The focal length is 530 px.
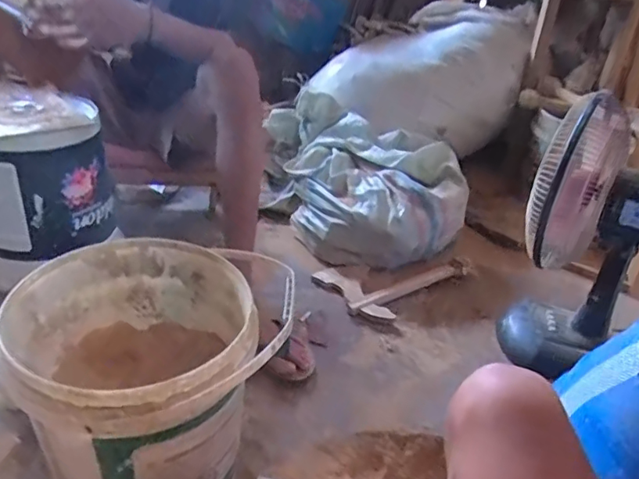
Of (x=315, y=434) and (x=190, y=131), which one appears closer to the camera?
(x=315, y=434)

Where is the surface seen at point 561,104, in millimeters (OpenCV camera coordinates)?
(694, -387, 1493)

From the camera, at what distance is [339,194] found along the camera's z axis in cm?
136.3

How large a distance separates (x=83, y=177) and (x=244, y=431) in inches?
23.51

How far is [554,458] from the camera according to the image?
42.8 centimetres

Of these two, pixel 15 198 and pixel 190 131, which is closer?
pixel 15 198

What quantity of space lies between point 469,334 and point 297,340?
38.7 centimetres

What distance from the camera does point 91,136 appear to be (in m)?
1.05

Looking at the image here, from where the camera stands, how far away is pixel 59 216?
1.08 metres

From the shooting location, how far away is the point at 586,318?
1.07 metres

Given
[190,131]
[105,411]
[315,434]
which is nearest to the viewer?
[105,411]

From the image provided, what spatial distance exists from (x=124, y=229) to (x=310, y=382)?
0.84 meters

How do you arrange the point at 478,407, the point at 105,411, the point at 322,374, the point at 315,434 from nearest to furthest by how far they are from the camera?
the point at 478,407, the point at 105,411, the point at 315,434, the point at 322,374

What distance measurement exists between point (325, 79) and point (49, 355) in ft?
4.06

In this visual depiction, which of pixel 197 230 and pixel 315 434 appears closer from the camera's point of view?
pixel 315 434

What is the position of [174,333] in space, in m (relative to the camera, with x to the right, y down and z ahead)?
(-0.238, 0.155, 0.875)

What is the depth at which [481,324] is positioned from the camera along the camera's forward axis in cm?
118.2

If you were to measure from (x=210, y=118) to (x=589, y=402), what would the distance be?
80.9 cm

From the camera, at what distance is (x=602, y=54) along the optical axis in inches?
67.31

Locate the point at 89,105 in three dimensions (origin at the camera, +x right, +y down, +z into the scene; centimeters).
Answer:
(-47.7, -27.9, 112.0)

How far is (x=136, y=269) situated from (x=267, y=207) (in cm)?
72.4

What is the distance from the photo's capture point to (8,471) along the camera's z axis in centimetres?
81.3

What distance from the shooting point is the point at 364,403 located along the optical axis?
101.5cm
